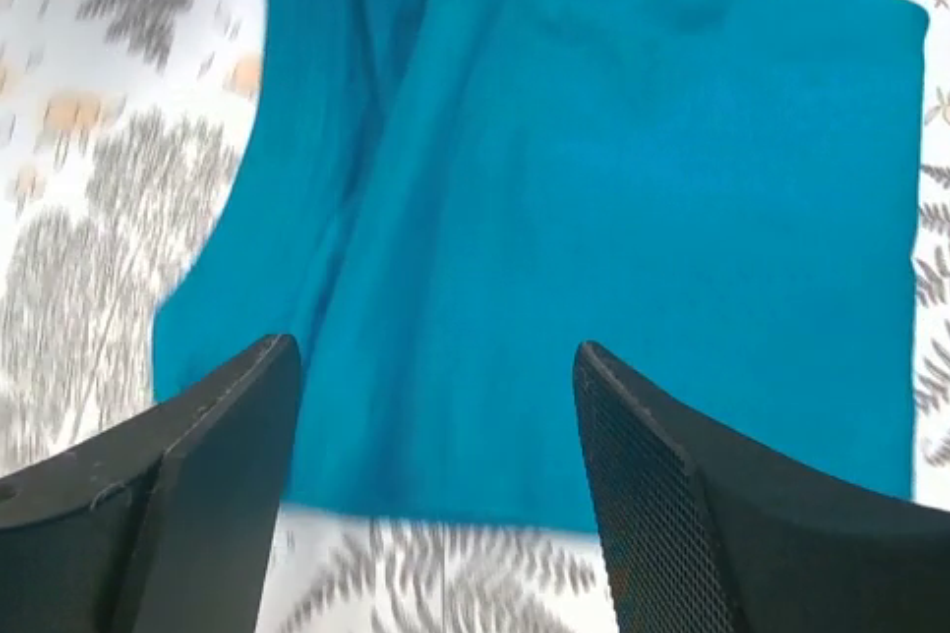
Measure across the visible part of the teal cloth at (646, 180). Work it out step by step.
Actual span ≈ 22.4 cm
Edge pixels: (246, 151), (915, 200)
Apparent span = √((915 − 246)² + (200 − 151)²) = 671 px
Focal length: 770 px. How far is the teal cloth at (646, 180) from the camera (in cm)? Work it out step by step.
Depth = focal length × actual span ÷ apparent span = 770 × 22.4 ÷ 671 = 25.7 cm
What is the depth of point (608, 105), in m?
0.250
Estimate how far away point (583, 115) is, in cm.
24.8
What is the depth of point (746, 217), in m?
0.244
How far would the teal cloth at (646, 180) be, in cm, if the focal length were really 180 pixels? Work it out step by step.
Depth = focal length × actual span ÷ apparent span = 180 × 22.4 ÷ 671 = 6.0 cm
